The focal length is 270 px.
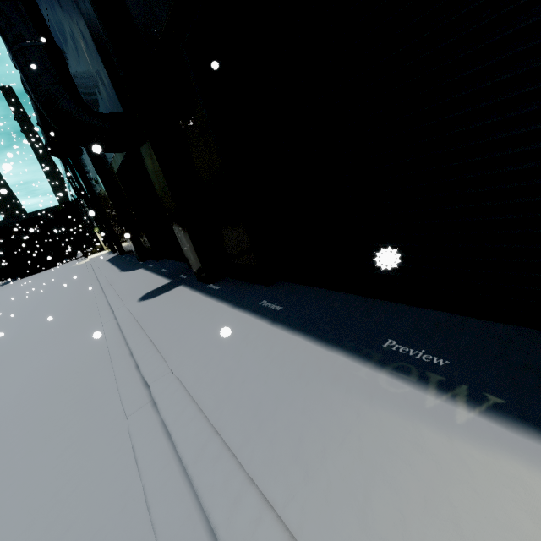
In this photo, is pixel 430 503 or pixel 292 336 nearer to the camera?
pixel 430 503

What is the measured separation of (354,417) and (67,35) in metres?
13.8

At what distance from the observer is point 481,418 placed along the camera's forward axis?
1.99 m

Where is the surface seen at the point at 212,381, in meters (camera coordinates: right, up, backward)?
(-0.72, -1.39, -3.37)

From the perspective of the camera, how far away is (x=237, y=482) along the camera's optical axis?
2.08 m

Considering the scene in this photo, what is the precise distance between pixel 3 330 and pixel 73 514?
12.9 m

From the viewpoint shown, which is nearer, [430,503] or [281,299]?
[430,503]

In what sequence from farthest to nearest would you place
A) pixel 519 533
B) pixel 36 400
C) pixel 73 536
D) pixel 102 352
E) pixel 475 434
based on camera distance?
pixel 102 352 > pixel 36 400 > pixel 73 536 > pixel 475 434 > pixel 519 533

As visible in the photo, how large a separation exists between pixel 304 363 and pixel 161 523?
6.14 feet

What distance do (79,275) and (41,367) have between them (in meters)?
18.3

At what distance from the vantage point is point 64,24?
8.84 m

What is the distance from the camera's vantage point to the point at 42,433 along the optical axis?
3938 millimetres

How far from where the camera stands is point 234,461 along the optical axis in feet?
7.41

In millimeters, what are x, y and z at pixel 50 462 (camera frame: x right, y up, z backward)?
(-2709, -2366, -3328)

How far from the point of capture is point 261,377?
3164 millimetres

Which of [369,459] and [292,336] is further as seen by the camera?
[292,336]

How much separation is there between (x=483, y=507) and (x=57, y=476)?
410cm

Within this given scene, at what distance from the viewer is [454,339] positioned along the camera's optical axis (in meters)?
2.78

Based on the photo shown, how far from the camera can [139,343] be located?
502cm

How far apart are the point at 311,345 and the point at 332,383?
72 cm

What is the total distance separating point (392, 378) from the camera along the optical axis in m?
2.57

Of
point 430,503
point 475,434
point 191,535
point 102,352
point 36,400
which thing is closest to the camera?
point 430,503

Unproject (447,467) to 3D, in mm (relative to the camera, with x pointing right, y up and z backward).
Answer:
(1164, -1292, -1778)
